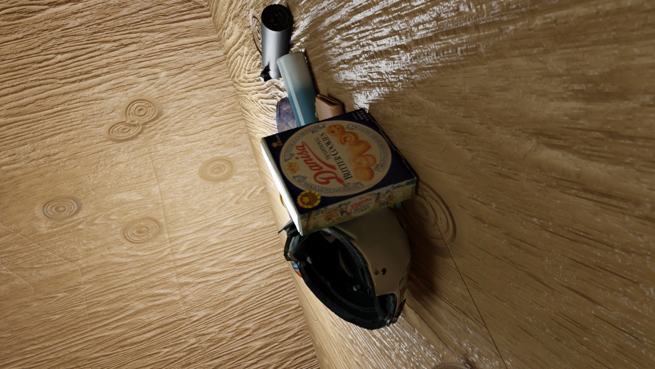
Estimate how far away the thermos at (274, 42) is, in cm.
113.5
